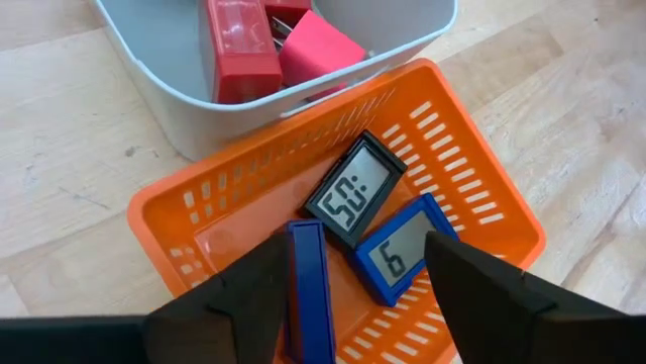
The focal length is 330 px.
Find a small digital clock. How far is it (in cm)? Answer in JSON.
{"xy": [346, 200], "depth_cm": 18.3}
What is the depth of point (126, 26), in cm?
17.4
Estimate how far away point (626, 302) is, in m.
0.258
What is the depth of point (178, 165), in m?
0.168
